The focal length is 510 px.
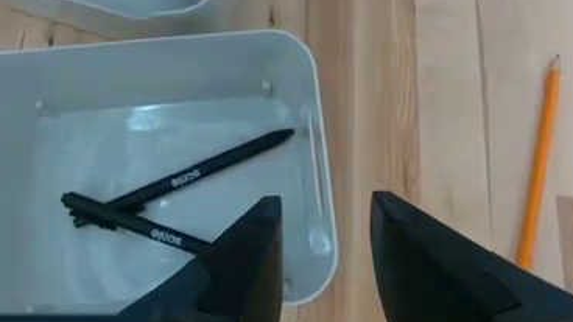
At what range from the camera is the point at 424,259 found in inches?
3.02

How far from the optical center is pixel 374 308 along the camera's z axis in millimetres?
310

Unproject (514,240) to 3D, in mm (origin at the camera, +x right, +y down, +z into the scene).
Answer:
(143, 49, 321)

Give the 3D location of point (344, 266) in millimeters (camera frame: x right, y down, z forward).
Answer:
(35, 64, 315)

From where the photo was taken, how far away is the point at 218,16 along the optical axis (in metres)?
0.323

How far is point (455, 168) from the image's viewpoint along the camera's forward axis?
0.331 m

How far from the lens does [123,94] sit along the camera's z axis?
31.4 cm

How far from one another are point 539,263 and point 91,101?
29.9 cm

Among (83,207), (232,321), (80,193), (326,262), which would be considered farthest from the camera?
(80,193)

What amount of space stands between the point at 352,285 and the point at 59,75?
212 millimetres

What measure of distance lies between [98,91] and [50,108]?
0.040 metres

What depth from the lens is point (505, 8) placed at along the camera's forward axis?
358 mm

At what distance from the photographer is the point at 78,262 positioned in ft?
1.009

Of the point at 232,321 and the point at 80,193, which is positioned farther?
the point at 80,193

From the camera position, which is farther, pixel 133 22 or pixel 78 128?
pixel 78 128

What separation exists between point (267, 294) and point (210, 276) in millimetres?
12

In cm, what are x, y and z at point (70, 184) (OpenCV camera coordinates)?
(-13.8, 1.5, 32.0)

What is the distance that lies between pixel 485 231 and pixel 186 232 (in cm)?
18.7

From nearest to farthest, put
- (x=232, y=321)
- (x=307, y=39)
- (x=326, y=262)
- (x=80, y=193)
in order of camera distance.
(x=232, y=321)
(x=326, y=262)
(x=80, y=193)
(x=307, y=39)

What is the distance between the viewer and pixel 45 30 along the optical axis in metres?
0.345

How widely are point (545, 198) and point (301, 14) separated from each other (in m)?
0.203

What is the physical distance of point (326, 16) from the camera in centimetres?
35.3

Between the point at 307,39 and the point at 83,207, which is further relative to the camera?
the point at 307,39
